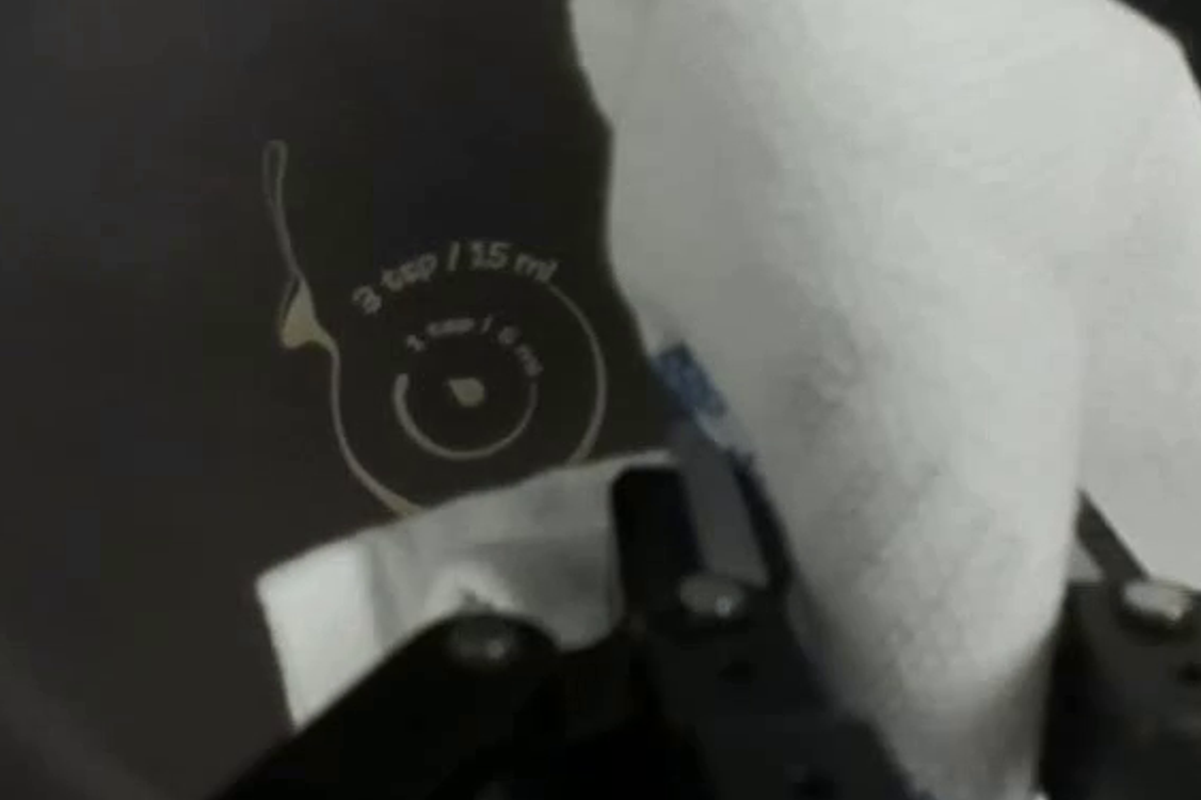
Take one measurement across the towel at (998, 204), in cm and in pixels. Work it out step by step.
Actual size ≈ 5.7 cm
Edges: (700, 399), (1191, 78)
Size in pixels = √((1191 - 700)² + (399 - 78)²) = 587 px
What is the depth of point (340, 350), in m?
0.312
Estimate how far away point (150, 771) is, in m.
0.326
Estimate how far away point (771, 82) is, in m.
0.132
